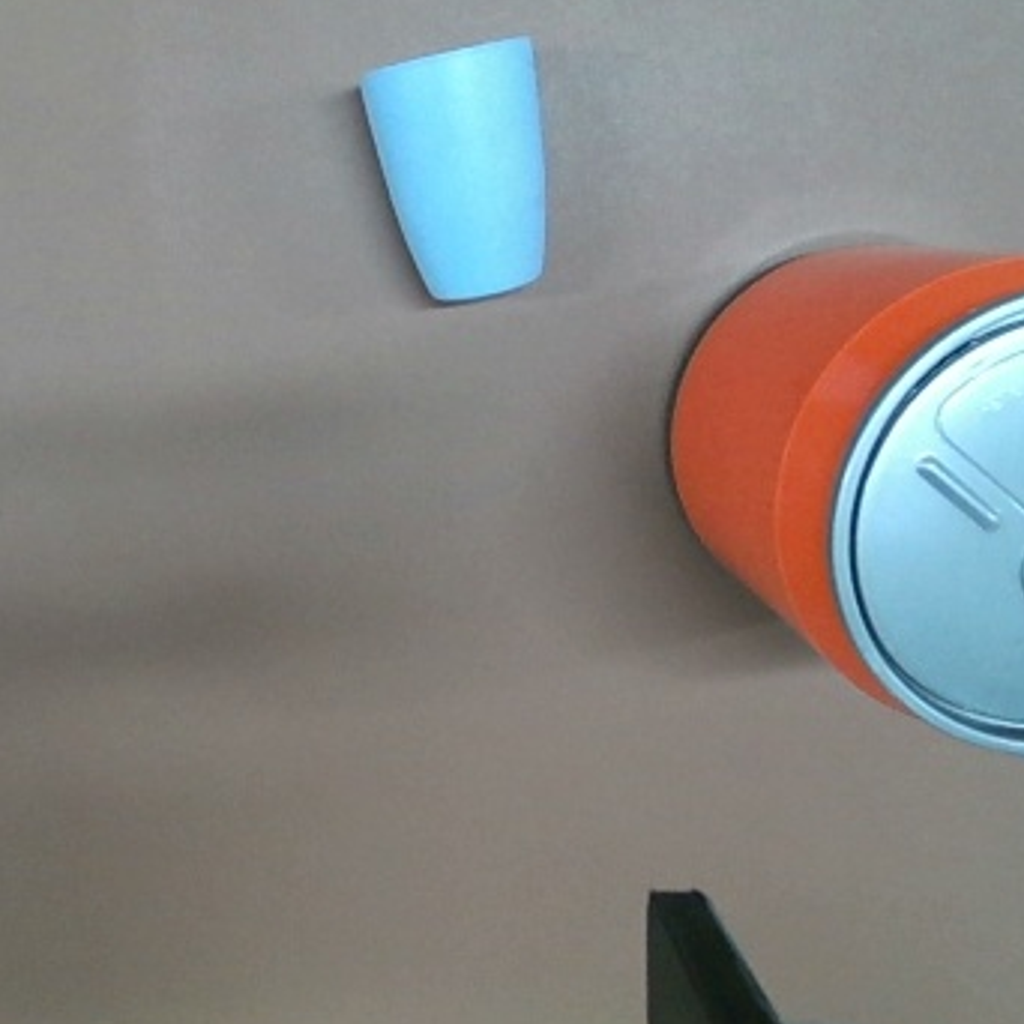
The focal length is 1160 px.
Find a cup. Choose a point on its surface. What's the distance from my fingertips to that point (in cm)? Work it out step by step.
Where the fingertips would meet: pixel (308, 911), depth ≈ 16.4 cm
Cup: pixel (453, 112), depth ≈ 50.1 cm
Ahead = object depth − fingertip depth = 50.1 − 16.4 = 33.7 cm
Right of the fingertips ≈ 4.1 cm
Down from the fingertips ≈ -22.3 cm
Straight-line distance = √(ahead² + right² + down²) = √(33.7² + 4.1² + (-22.3)²) = 40.6 cm
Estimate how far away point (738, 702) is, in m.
0.62
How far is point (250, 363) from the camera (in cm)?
58.5
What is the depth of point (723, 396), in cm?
51.0
